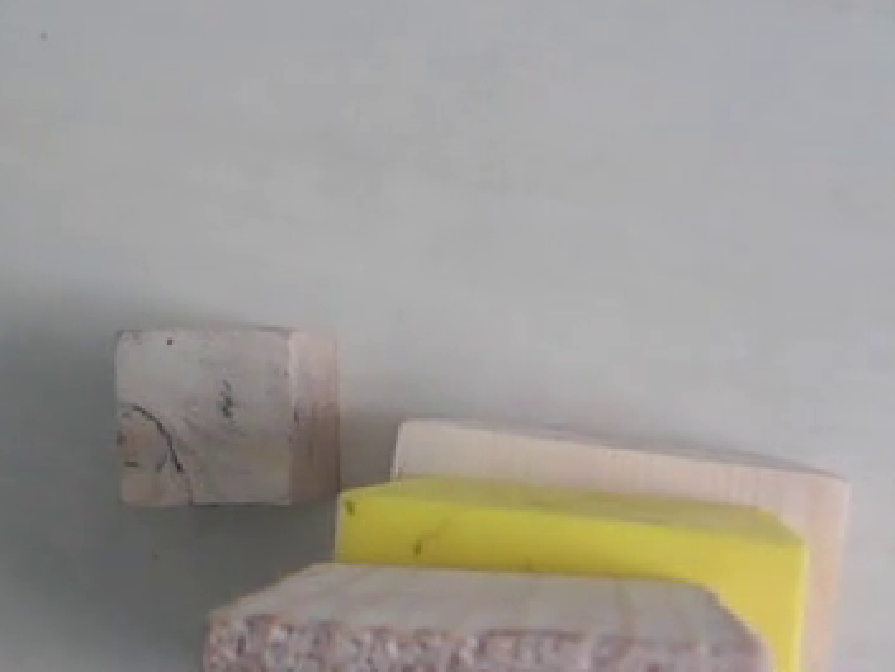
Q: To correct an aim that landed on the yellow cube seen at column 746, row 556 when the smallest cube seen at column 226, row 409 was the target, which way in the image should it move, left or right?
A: left
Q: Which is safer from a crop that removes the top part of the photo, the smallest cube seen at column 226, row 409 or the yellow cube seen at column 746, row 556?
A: the yellow cube
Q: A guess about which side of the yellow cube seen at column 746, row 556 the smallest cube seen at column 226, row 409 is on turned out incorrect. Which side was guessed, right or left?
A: right
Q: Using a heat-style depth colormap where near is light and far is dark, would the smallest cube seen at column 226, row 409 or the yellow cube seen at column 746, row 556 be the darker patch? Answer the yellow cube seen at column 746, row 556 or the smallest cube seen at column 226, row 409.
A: the smallest cube
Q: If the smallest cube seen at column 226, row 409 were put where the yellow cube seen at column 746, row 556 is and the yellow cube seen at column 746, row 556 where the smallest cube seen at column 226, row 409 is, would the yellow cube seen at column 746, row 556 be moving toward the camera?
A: no
